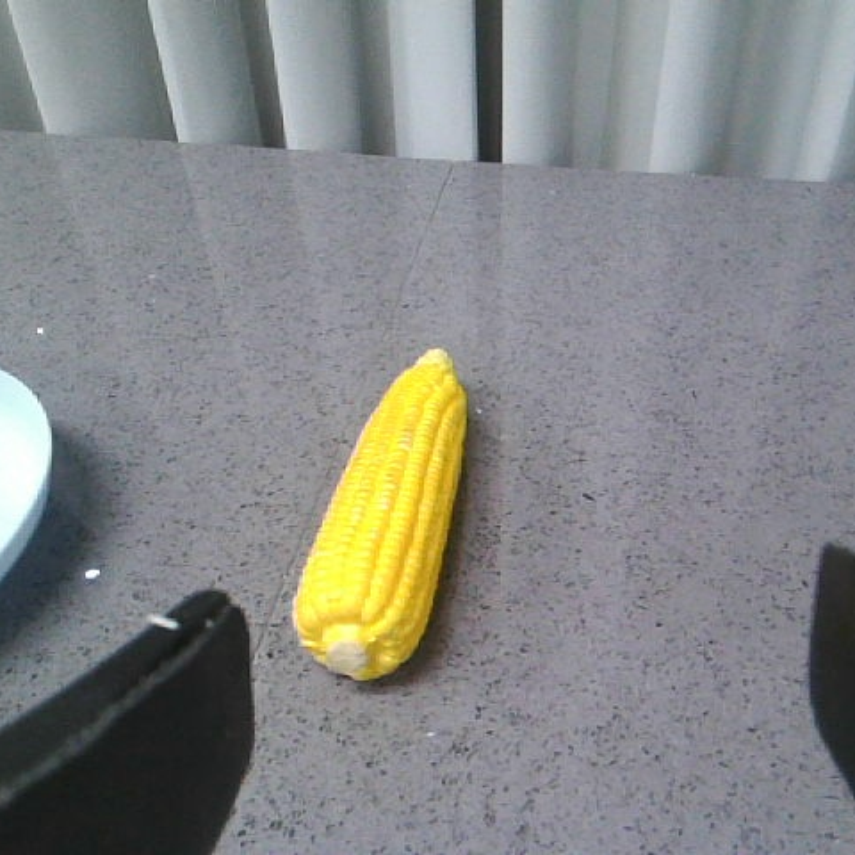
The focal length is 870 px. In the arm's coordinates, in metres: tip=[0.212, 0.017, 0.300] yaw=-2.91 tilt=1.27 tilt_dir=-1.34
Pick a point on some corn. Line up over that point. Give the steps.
Corn: pixel (390, 519)
Where the gripper would land: below the image
Offset right in the image ≈ -0.054 m
Offset up in the image ≈ 0.162 m
Image right, in the arm's axes = (cos(yaw), sin(yaw)) = (cos(-2.91), sin(-2.91)) = (-0.973, -0.230)
Image up, in the arm's axes = (-sin(yaw), cos(yaw)) = (0.230, -0.973)
Move = offset right × image right + offset up × image up = -0.054 × (-0.973, -0.230) + 0.162 × (0.230, -0.973) = (0.090, -0.145) m
Goal = tip + move = (0.212, 0.017) + (0.090, -0.145) = (0.302, -0.128) m
Length of the move = √(0.090² + (-0.145)²) = 0.171 m
Lined up to begin with (within 0.02 m)? 0.171 ≥ 0.02, so no
